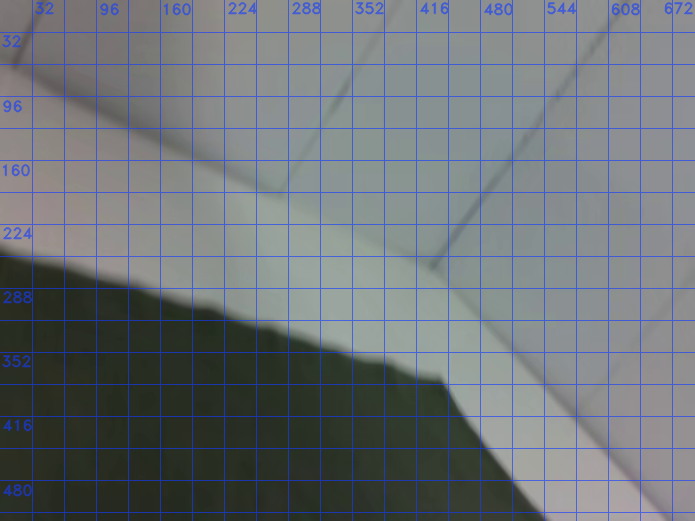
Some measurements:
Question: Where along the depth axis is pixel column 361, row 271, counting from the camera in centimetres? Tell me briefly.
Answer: Roughly 95.8 cm from the viewpoint.

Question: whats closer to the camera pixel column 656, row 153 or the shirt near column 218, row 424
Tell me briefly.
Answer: Looks like the shirt near column 218, row 424.

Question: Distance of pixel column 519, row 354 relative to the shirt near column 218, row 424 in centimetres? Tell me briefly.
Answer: They're about 76.7 cm apart.

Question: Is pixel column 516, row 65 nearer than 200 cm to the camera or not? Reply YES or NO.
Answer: YES

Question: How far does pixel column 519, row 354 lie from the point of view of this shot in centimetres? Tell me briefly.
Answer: Around 110.3 cm.

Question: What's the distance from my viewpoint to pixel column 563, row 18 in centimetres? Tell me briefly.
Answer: The depth is 109.1 cm.

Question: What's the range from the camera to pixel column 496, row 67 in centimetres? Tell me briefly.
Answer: That's 108.5 cm.

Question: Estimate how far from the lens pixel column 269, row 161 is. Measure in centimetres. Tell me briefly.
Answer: Looks like 99.5 cm.

